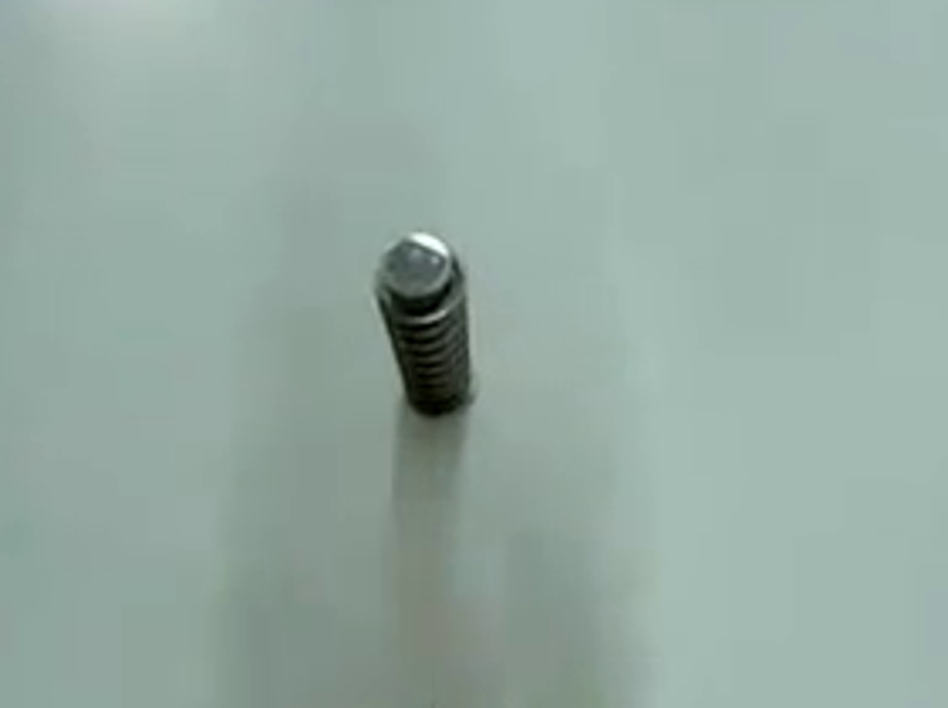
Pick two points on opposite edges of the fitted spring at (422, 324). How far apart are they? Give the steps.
True span ≈ 1.4 cm
Opposite edges: (387, 327), (468, 322)
Span in the image = √((468 - 387)² + (327 - 322)²) = 81 px
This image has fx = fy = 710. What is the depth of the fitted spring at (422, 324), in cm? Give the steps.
Depth = focal length × true span / span in the image = 710 × 1.4 / 81 = 12.3 cm
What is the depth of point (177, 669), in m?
0.149
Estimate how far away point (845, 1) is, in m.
0.210
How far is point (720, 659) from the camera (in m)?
0.145
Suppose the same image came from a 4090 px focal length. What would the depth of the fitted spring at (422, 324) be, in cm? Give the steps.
Depth = focal length × true span / span in the image = 4090 × 1.4 / 81 = 70.7 cm
